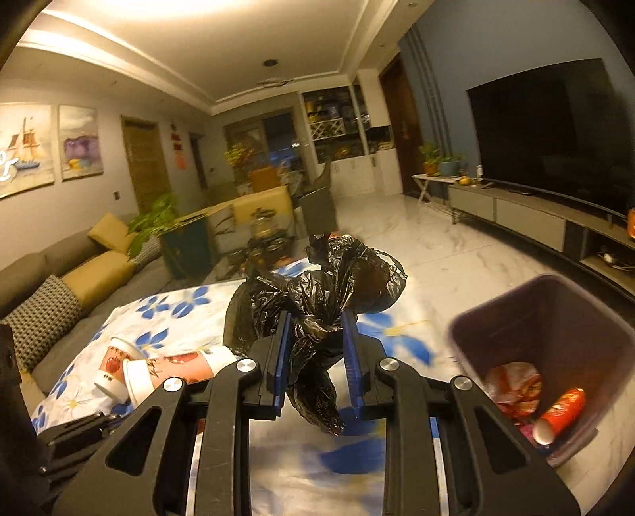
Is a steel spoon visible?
no
Distance from point (362, 162) to the black trash bag at (318, 286) in centimetres? No need to be exact. Write 'unknown' for anything that's not in the picture.
493 centimetres
need distance point (362, 348) to point (411, 399)
[centimetres] No need to be exact.
3 centimetres
